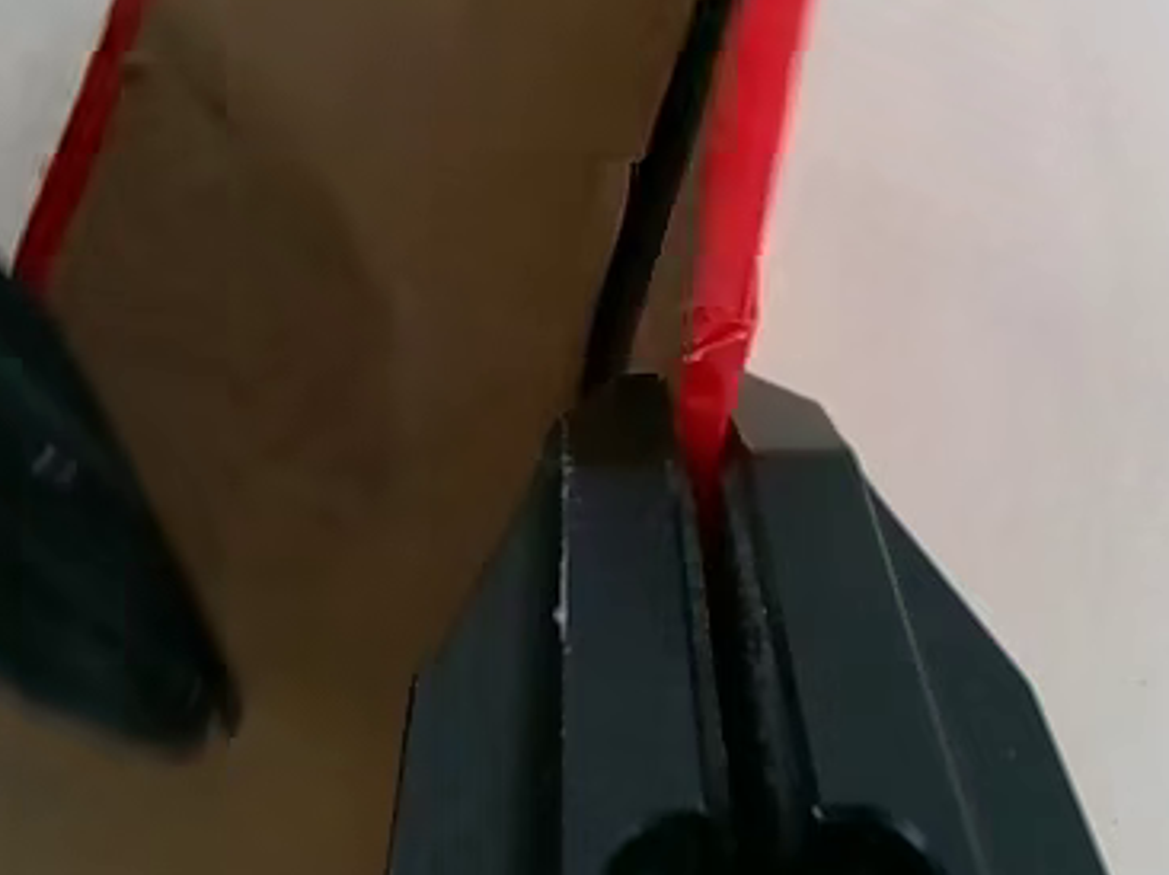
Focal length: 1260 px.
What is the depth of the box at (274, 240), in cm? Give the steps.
Real size: about 6.4 cm
Edges: (55, 166), (618, 356)
Apparent size = sqrt((618 - 55)^2 + (356 - 166)^2) = 594 px
Distance from the camera = focal length * real size / apparent size = 1260 * 6.4 / 594 = 13.6 cm
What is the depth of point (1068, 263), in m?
0.222
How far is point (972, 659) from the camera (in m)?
0.065
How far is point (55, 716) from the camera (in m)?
0.110
